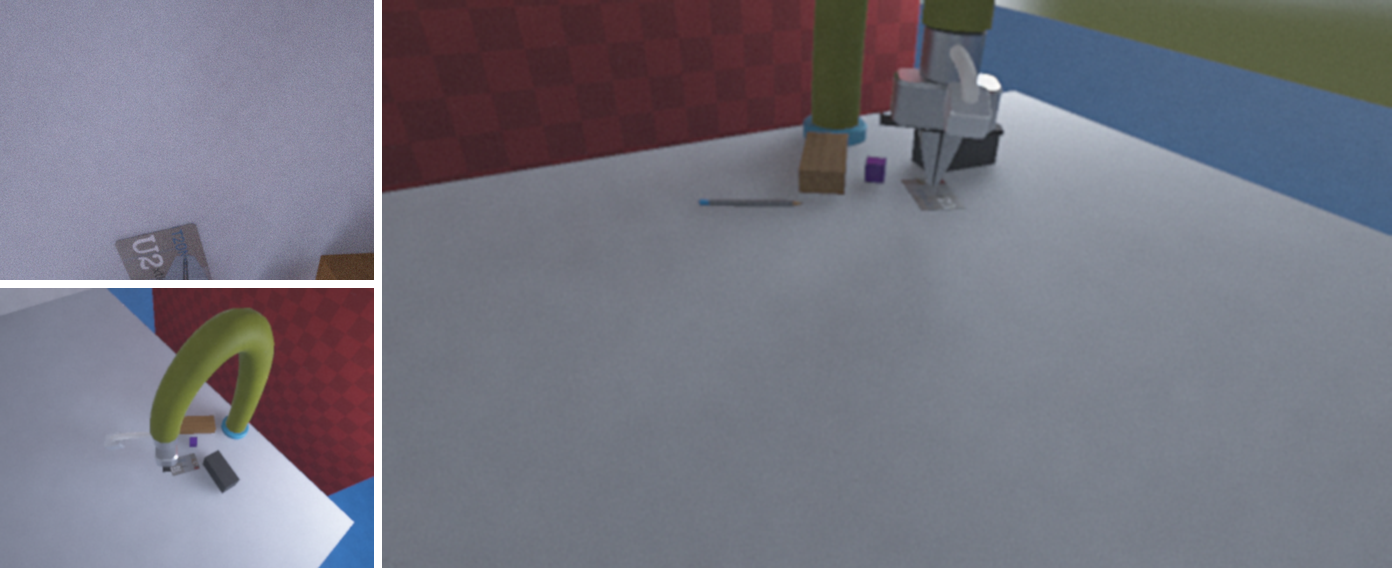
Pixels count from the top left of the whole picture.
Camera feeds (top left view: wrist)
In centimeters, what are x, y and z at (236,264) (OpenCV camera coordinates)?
(3.4, 8.5, 19.2)

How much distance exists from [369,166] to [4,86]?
20.7 cm

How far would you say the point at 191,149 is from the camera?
0.511 ft

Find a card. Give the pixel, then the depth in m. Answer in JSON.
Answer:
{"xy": [158, 257], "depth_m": 0.184}

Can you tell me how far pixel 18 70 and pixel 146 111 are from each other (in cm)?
6.5

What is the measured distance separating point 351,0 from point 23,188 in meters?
0.20

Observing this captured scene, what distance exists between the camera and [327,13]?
0.13 metres

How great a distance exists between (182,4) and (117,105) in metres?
0.06

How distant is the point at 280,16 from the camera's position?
131 millimetres

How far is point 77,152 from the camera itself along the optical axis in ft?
0.50

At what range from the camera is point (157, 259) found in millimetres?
185

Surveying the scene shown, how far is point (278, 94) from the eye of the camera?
146 millimetres

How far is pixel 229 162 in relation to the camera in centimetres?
16.1

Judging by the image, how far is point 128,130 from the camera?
14.9 centimetres

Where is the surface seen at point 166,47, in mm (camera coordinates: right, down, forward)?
(-10, -45, 134)
